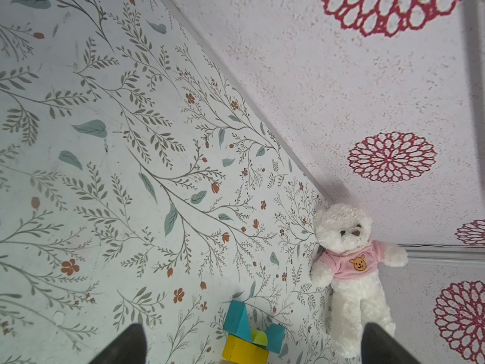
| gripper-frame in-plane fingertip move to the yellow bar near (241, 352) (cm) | left: 2.6; down: 27.4 |
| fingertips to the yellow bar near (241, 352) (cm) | 32.3 |
